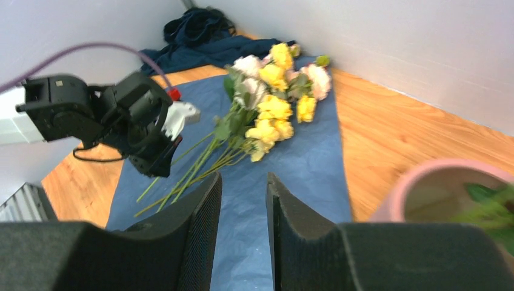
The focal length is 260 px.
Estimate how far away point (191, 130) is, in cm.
65.1
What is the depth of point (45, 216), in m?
0.672
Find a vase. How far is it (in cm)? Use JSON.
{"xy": [429, 197], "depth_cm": 21.3}
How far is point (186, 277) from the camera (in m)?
0.073
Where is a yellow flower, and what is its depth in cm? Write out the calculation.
Pixel: (305, 107)
Edges: (305, 121), (307, 96)
Apparent size = sqrt((307 - 305)^2 + (121 - 96)^2) = 25 px
Physical size ≈ 5.1 cm
Depth = focal length * physical size / apparent size = 260 * 5.1 / 25 = 53.0 cm
